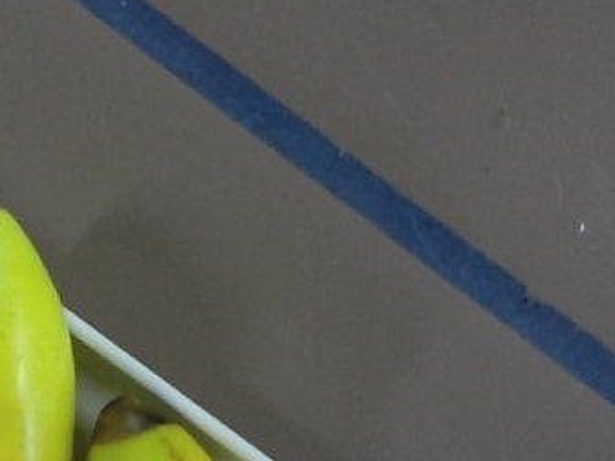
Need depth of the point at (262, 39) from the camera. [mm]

196 mm

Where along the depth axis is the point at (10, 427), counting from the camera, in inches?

5.8 in

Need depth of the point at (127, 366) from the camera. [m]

0.181 m

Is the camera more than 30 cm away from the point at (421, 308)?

no

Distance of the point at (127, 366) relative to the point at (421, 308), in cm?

6.7 cm

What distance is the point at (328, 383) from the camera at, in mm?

192 mm

